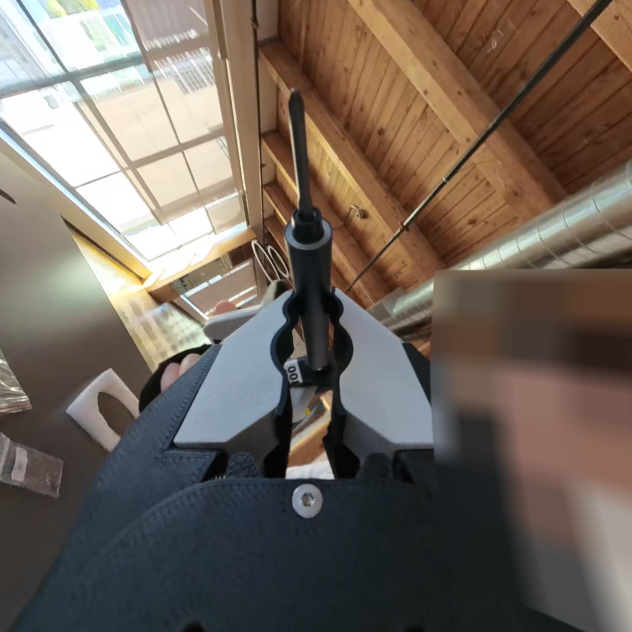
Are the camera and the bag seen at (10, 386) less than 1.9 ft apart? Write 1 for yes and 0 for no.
1
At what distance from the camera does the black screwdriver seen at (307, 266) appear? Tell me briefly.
Roughly 0.3 ft.
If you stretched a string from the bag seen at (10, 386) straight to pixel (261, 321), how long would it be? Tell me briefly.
Around 1.0 ft, point to point.
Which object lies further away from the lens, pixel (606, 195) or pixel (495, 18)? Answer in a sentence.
It's pixel (495, 18).
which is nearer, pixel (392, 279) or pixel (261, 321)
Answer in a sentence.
That would be pixel (261, 321).
